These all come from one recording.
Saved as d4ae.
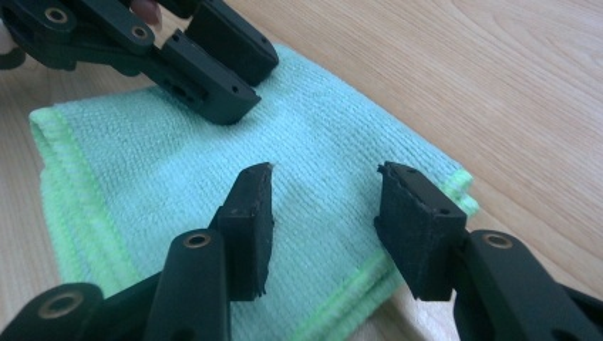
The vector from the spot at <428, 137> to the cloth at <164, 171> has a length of 110 mm.
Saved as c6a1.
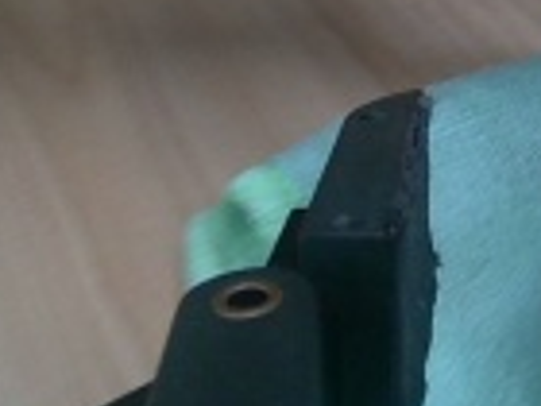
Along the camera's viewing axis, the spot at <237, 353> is 64 mm out.
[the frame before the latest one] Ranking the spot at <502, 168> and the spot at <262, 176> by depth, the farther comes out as the spot at <502, 168>.
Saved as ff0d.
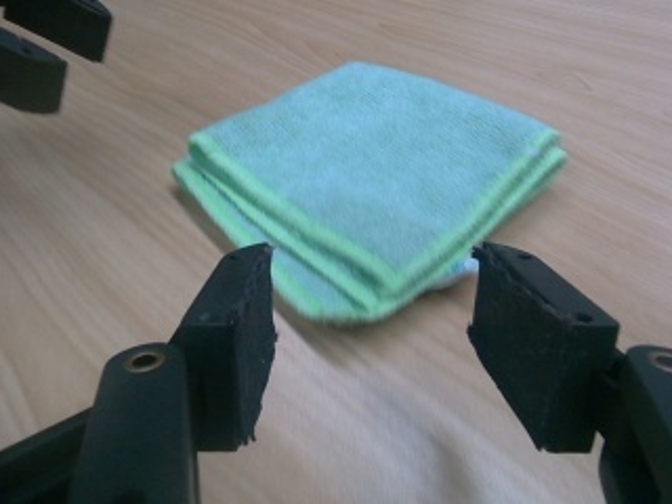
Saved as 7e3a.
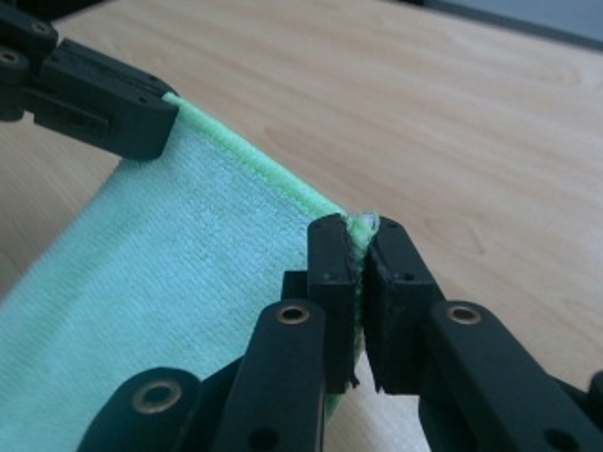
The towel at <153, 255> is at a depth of 128 mm.
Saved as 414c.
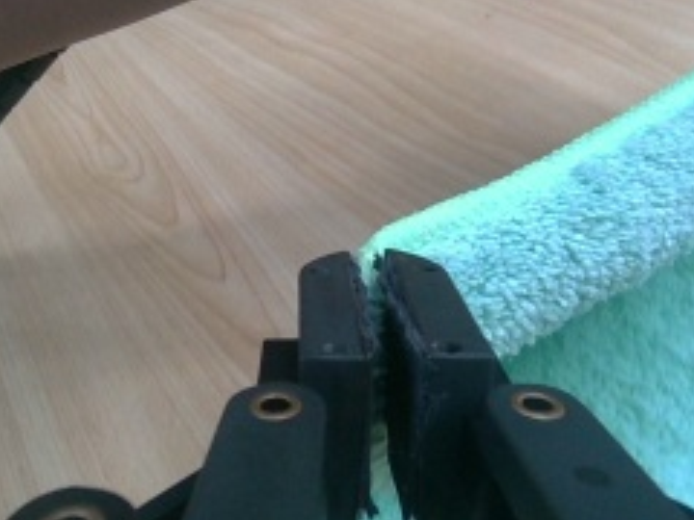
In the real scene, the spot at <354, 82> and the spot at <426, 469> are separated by 257 mm, point to point.
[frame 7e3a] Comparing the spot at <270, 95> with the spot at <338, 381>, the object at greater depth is the spot at <270, 95>.
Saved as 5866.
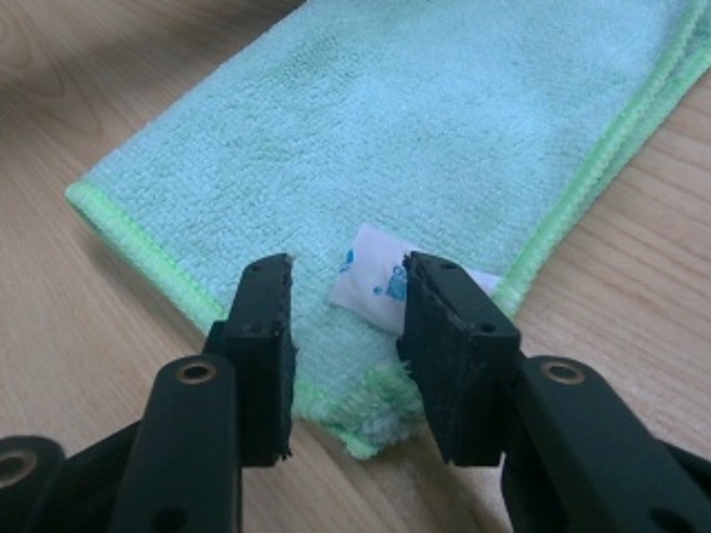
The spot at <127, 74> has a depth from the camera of 195 mm.
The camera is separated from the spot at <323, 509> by 98 mm.
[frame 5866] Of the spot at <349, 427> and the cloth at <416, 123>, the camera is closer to the spot at <349, 427>.
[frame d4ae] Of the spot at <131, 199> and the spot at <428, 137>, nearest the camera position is the spot at <131, 199>.
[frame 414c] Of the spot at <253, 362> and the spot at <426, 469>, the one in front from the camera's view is the spot at <426, 469>.
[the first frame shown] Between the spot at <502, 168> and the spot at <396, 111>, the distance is 51 mm.
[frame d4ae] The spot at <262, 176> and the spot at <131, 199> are 45 mm apart.
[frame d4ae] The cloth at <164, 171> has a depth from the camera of 104 mm.
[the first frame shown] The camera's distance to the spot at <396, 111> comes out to 148 mm.
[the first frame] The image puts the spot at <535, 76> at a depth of 153 mm.
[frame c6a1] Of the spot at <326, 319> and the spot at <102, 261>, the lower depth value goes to the spot at <326, 319>.
